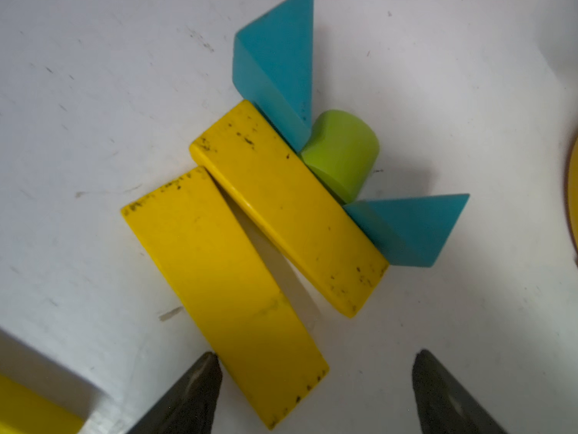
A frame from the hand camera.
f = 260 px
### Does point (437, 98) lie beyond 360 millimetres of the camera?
no

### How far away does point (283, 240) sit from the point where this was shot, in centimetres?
10.1 centimetres

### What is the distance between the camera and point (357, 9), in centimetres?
14.1 centimetres

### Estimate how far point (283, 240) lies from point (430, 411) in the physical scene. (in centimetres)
7.2 centimetres

